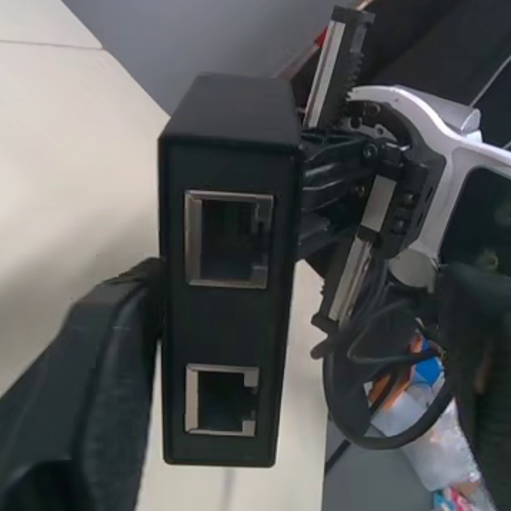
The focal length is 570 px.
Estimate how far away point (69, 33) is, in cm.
55.3
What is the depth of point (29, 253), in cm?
28.8
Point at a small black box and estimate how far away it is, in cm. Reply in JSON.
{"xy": [231, 156], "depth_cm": 8.3}
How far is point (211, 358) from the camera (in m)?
0.090
